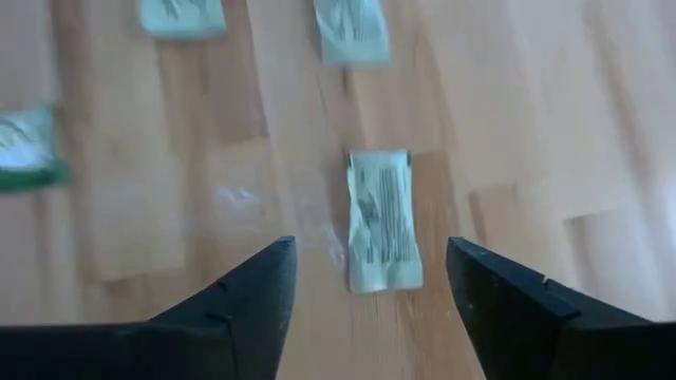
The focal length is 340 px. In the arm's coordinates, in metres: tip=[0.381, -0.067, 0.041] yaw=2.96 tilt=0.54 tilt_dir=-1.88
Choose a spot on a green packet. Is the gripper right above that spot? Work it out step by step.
Green packet: pixel (32, 165)
Where the gripper would land: (358, 250)
Offset right in the picture ≈ -0.137 m
Offset up in the picture ≈ 0.034 m
Picture right, in the arm's axes = (cos(yaw), sin(yaw)) = (cos(2.96), sin(2.96)) = (-0.984, 0.181)
Picture up, in the arm's axes = (-sin(yaw), cos(yaw)) = (-0.181, -0.984)
Move = offset right × picture right + offset up × picture up = -0.137 × (-0.984, 0.181) + 0.034 × (-0.181, -0.984) = (0.129, -0.058) m
Goal = tip + move = (0.381, -0.067) + (0.129, -0.058) = (0.510, -0.125) m
Length of the move = √(0.129² + (-0.058)²) = 0.141 m
Lined up (within 0.02 m)? 0.141 ≥ 0.02, so no
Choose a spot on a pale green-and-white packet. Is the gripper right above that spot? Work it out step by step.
Pale green-and-white packet: pixel (386, 265)
Where the gripper would land: (358, 250)
Offset right in the picture ≈ 0.012 m
Offset up in the picture ≈ -0.007 m
Picture right, in the arm's axes = (cos(yaw), sin(yaw)) = (cos(2.96), sin(2.96)) = (-0.984, 0.181)
Picture up, in the arm's axes = (-sin(yaw), cos(yaw)) = (-0.181, -0.984)
Move = offset right × picture right + offset up × picture up = 0.012 × (-0.984, 0.181) + (-0.007) × (-0.181, -0.984) = (-0.011, 0.009) m
Goal = tip + move = (0.381, -0.067) + (-0.011, 0.009) = (0.370, -0.058) m
Length of the move = √((-0.011)² + 0.009²) = 0.014 m
Lined up (within 0.02 m)? 0.014 < 0.02, so yes
